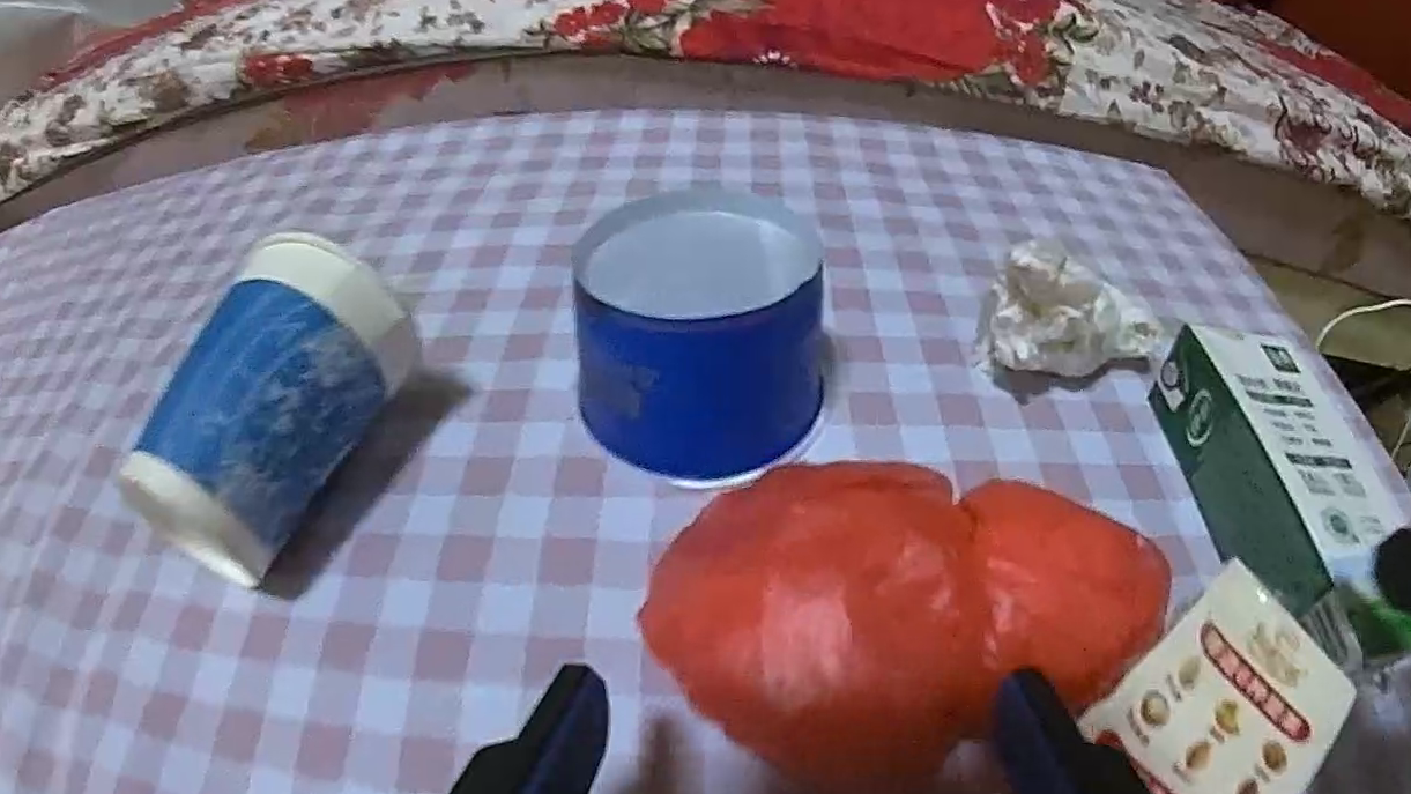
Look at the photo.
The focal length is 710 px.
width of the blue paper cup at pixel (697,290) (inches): 2.6
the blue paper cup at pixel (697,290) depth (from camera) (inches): 6.8
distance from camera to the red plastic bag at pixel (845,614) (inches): 4.7
